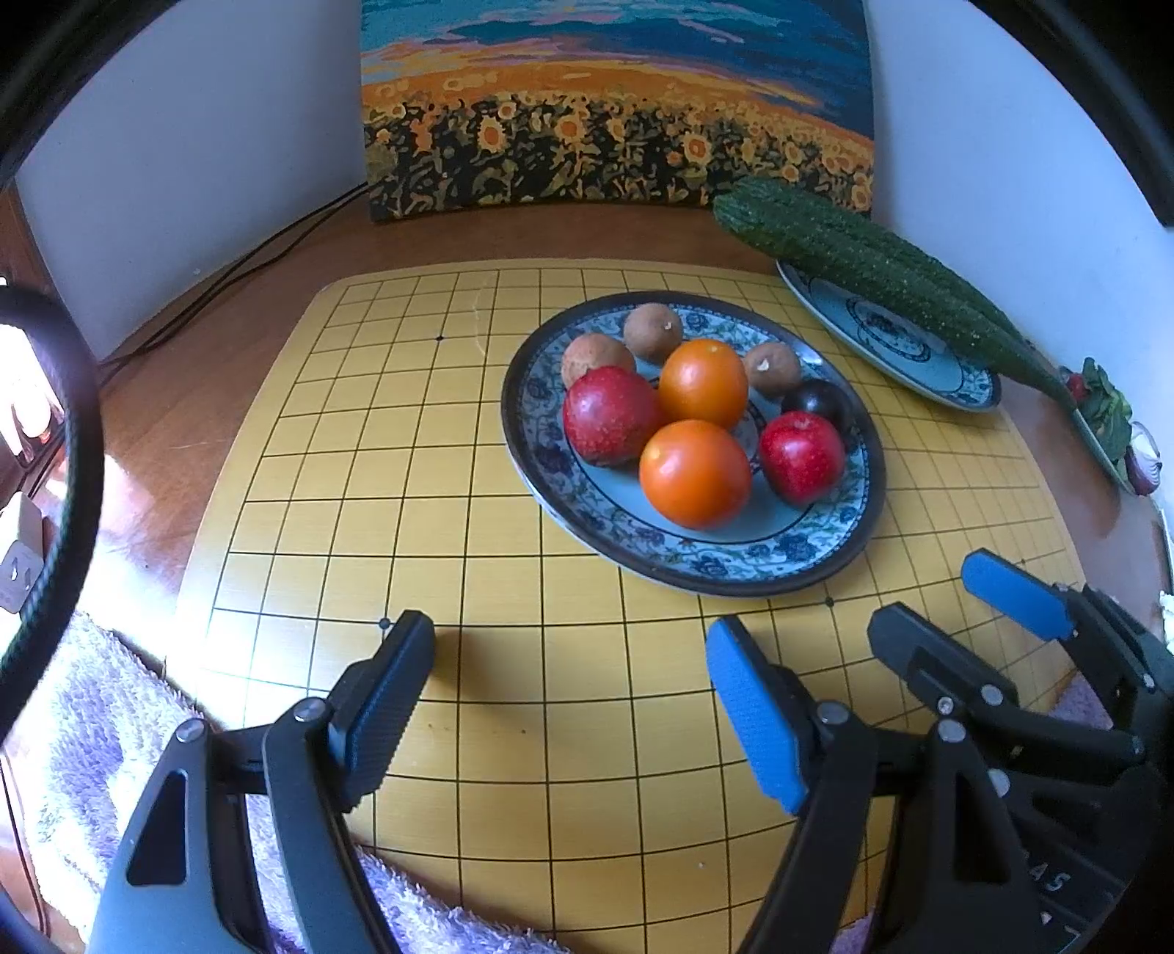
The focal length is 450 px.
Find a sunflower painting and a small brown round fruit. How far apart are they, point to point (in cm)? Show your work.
Sunflower painting: at (588, 133), depth ≈ 27.2 cm
Small brown round fruit: at (593, 349), depth ≈ 14.9 cm
Difference in the image plane ≈ 24.1 cm
Depth difference = 27.2 − 14.9 = 12.3 cm
Straight-line distance = √(difference in the image plane² + depth difference²) = √(24.1² + 12.3²) = 27.1 cm
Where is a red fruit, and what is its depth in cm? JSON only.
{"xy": [800, 448], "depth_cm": 12.6}
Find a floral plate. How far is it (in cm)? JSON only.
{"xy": [776, 548], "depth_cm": 13.2}
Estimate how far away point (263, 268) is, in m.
0.270
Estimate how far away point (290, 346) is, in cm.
19.7
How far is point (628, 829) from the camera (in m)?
0.092
